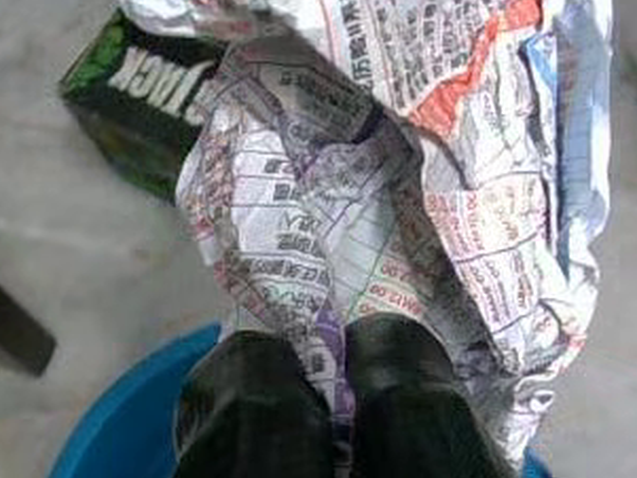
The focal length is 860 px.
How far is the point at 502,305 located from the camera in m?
0.107

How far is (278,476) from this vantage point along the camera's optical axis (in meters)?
0.063

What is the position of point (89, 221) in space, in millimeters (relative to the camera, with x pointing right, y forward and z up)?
(-206, 751, 15)

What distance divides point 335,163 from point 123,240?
0.655 m

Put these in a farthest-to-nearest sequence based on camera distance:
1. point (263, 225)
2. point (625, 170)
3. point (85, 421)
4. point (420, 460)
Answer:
1. point (625, 170)
2. point (85, 421)
3. point (263, 225)
4. point (420, 460)

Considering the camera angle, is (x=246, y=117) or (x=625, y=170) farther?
(x=625, y=170)

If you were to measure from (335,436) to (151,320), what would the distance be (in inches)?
25.64

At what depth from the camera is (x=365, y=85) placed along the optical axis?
0.097m

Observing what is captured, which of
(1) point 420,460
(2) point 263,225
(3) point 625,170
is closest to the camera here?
(1) point 420,460

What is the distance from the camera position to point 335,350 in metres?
0.087

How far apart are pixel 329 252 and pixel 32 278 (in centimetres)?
67.4

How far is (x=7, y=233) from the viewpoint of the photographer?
74.8 cm

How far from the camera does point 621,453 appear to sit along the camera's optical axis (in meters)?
0.655

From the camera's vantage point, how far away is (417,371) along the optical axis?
3.23 inches

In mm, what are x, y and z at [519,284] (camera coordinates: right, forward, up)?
(25, 108, -6)

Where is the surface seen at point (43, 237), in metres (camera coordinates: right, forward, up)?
(-0.247, 0.746, 0.000)

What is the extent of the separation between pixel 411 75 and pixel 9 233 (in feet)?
2.324

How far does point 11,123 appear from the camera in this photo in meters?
0.792

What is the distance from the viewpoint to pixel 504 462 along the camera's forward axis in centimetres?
7.2

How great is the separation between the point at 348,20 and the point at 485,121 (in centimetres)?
2.2

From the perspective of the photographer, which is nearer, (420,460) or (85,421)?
(420,460)

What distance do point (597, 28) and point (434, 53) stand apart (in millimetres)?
28
